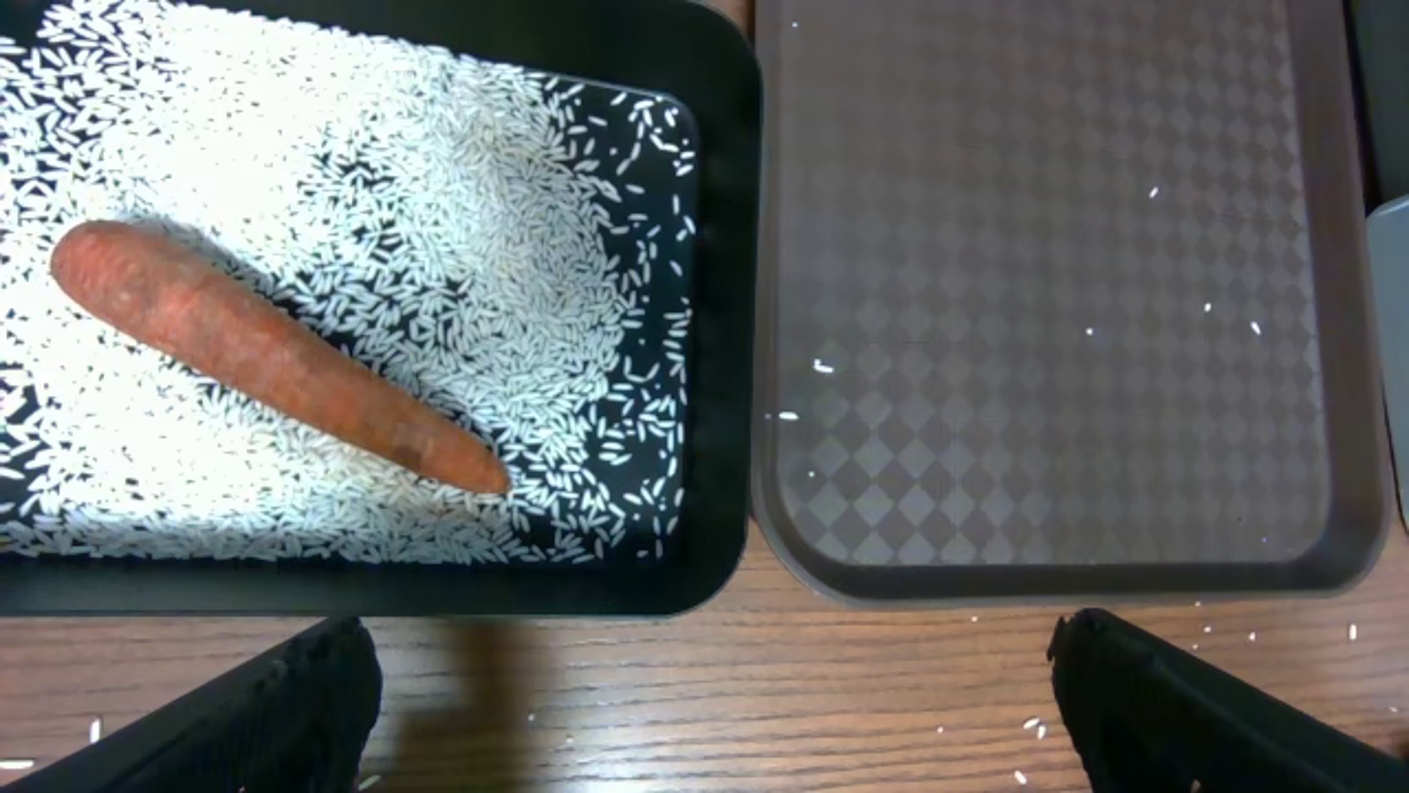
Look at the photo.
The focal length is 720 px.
To pick up the carrot, how wide is it across? Report lengths in centimetres. Reply in plain English.
Roughly 2.3 cm.
Which one's nearer, the brown tray or the carrot? Reply in plain English.
Closer: the carrot
